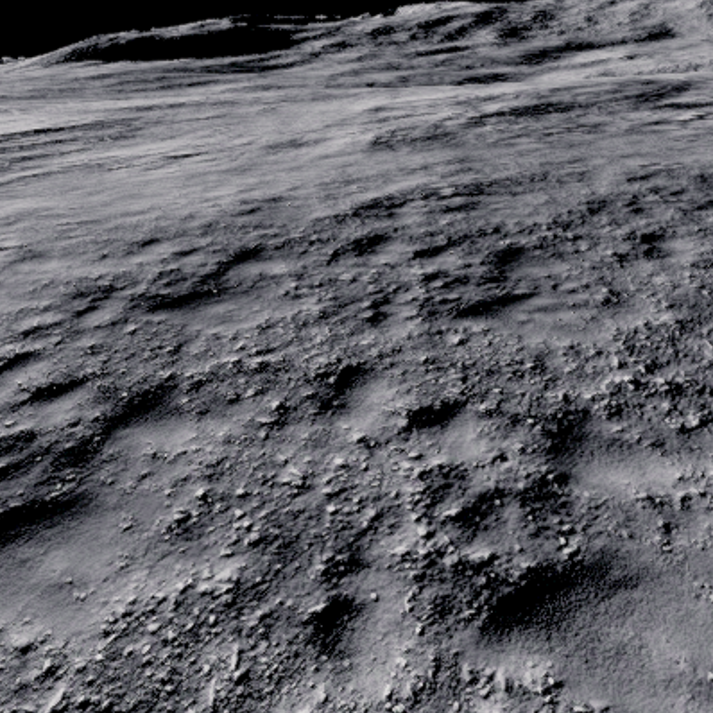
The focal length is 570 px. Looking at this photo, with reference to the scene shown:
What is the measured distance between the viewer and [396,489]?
4.88 metres

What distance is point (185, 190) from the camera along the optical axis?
13.3m

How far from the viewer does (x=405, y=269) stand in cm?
864

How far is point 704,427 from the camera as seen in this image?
5.58m

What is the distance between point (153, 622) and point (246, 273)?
5.79m

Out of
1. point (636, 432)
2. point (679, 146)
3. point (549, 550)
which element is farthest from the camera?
point (679, 146)

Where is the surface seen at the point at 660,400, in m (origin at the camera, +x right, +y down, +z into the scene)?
(2.80, 0.39, 5.92)

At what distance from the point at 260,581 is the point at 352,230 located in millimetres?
7222

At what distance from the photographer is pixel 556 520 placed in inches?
183

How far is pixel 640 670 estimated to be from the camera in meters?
3.72

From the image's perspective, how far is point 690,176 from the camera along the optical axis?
484 inches

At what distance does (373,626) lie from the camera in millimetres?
3879

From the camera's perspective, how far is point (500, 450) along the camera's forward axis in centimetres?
530

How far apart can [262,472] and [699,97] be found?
24971 millimetres

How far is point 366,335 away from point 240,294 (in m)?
2.16

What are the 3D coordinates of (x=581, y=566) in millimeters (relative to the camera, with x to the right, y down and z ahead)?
(1500, 1429, 4311)

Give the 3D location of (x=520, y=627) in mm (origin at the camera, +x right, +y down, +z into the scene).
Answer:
(991, 1692, 3914)

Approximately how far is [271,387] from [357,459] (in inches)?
55.4

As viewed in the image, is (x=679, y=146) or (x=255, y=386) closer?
(x=255, y=386)

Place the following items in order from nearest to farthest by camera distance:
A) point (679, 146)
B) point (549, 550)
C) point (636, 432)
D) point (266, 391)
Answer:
point (549, 550) < point (636, 432) < point (266, 391) < point (679, 146)

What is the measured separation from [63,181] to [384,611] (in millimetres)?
15479

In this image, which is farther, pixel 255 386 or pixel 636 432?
pixel 255 386

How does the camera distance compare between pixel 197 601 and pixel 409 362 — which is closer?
pixel 197 601
